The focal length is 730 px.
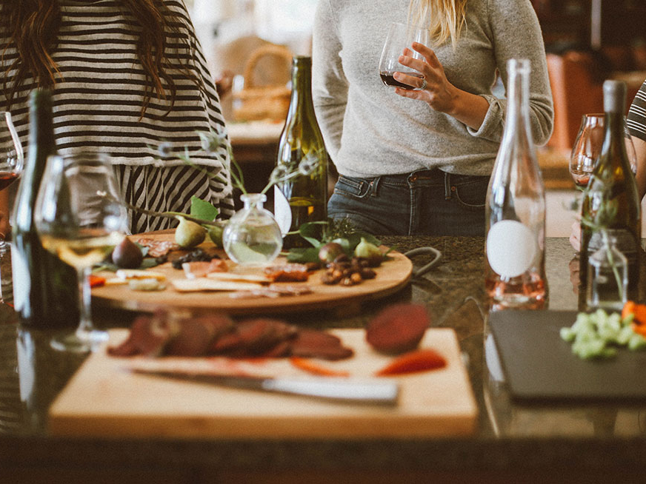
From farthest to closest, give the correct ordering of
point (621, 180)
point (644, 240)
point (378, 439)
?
point (644, 240) > point (621, 180) > point (378, 439)

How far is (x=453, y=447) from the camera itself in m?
0.60

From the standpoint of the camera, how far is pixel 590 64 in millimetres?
6981

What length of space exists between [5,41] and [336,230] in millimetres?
955

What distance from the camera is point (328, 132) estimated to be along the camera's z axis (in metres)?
2.01

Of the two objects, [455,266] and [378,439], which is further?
[455,266]

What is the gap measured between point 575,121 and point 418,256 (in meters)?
5.33

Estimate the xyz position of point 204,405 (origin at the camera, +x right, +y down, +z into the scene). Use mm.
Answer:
(-103, 142, 629)

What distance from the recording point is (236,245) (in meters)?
1.05

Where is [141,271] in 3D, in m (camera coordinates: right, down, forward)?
(-0.26, 0.04, 1.05)

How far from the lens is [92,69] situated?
1.69 meters

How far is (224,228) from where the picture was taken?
3.63 feet

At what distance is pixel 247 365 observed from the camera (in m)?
0.72

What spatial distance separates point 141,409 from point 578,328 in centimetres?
47

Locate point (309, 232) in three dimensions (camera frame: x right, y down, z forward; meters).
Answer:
(-0.02, -0.02, 1.20)

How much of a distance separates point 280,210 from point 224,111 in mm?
3137

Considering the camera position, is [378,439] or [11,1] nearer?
[378,439]

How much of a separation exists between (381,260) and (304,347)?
0.41 m

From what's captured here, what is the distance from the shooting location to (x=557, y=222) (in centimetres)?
493

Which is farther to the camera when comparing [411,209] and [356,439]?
[411,209]

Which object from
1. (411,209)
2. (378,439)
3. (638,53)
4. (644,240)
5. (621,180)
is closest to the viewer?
(378,439)

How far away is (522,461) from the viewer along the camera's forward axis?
1.99 ft

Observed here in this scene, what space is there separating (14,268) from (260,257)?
339mm
